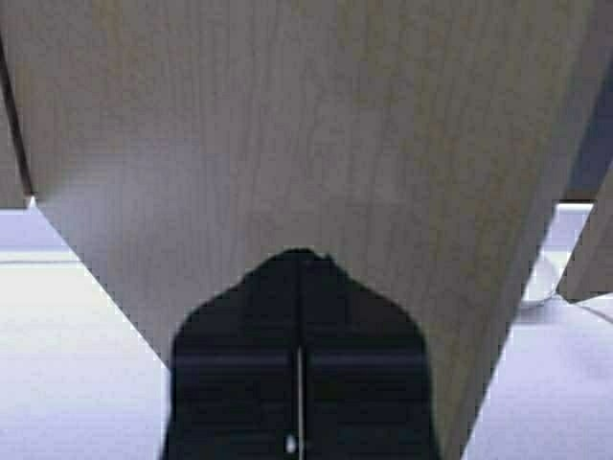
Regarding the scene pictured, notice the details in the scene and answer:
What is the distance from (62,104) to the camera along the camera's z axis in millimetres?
403

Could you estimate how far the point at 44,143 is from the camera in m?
0.462

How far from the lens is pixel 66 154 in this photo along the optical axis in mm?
432

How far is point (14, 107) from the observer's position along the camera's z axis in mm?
486

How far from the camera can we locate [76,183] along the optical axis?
436mm

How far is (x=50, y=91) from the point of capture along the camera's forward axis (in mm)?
410

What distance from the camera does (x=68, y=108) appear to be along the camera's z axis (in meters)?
0.397

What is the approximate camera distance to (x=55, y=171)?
1.520 feet
